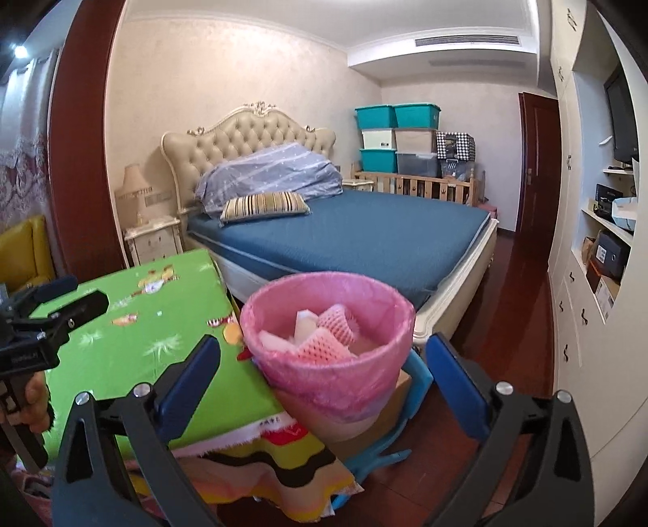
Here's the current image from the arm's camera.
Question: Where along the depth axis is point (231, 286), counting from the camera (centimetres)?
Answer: 146.1

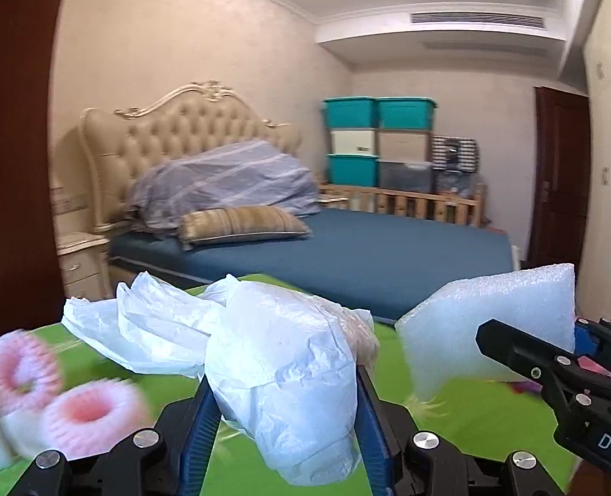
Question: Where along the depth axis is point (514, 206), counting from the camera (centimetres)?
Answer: 342.9

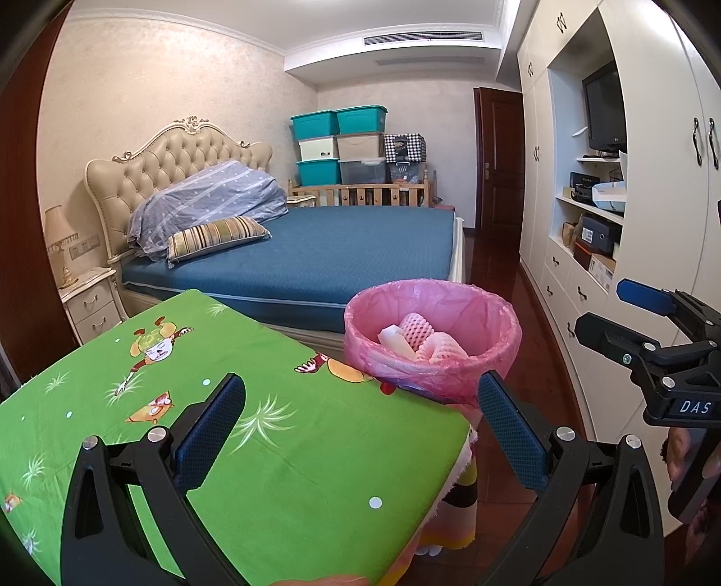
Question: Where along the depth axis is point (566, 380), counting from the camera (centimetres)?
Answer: 111.5

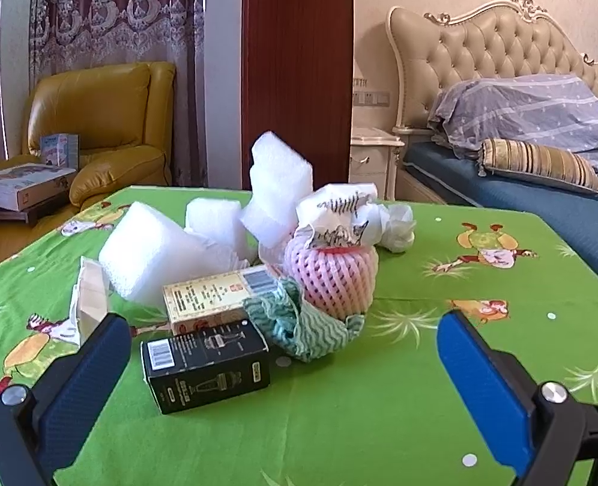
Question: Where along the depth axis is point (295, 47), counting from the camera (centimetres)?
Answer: 79.9

